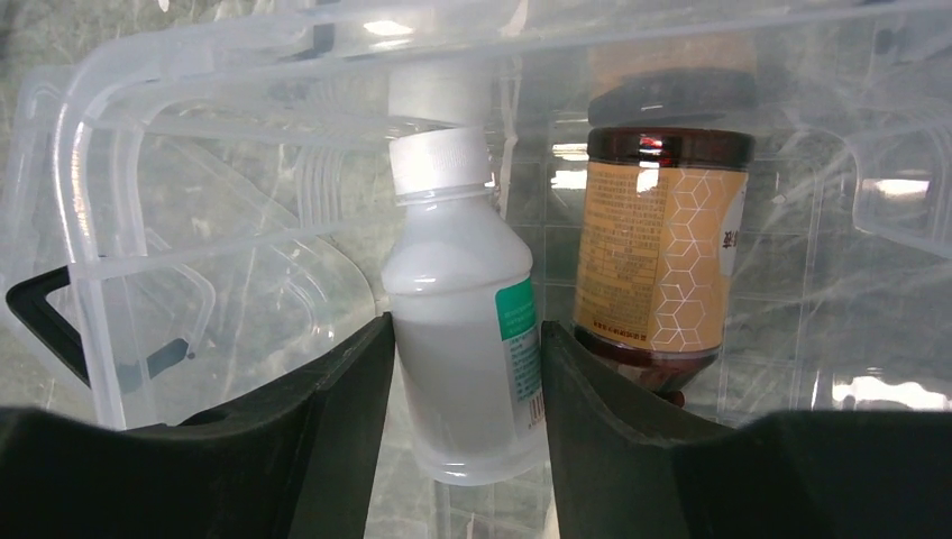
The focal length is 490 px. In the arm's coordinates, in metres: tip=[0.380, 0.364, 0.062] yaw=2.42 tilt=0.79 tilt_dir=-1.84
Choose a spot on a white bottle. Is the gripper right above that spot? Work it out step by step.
White bottle: at (457, 286)
Where the gripper would land: (466, 328)
Gap right in the picture ≈ 0.006 m
Gap up in the picture ≈ 0.017 m
Picture right, in the arm's axes = (cos(yaw), sin(yaw)) = (cos(2.42), sin(2.42)) = (-0.751, 0.661)
Picture up, in the arm's axes = (-sin(yaw), cos(yaw)) = (-0.661, -0.751)
Move = gap right × picture right + gap up × picture up = 0.006 × (-0.751, 0.661) + 0.017 × (-0.661, -0.751) = (-0.016, -0.009) m
Goal = tip + move = (0.380, 0.364) + (-0.016, -0.009) = (0.364, 0.355) m
Distance to move = √((-0.016)² + (-0.009)²) = 0.018 m
Lined up (within 0.02 m)? 0.018 < 0.02, so yes
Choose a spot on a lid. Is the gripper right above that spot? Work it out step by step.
Lid: at (438, 157)
Where the gripper would land: (466, 328)
Gap right in the picture ≈ -0.001 m
Gap up in the picture ≈ 0.051 m
Picture right, in the arm's axes = (cos(yaw), sin(yaw)) = (cos(2.42), sin(2.42)) = (-0.751, 0.661)
Picture up, in the arm's axes = (-sin(yaw), cos(yaw)) = (-0.661, -0.751)
Move = gap right × picture right + gap up × picture up = -0.001 × (-0.751, 0.661) + 0.051 × (-0.661, -0.751) = (-0.033, -0.039) m
Goal = tip + move = (0.380, 0.364) + (-0.033, -0.039) = (0.347, 0.325) m
Distance to move = √((-0.033)² + (-0.039)²) = 0.051 m
Lined up (within 0.02 m)? 0.051 ≥ 0.02, so no
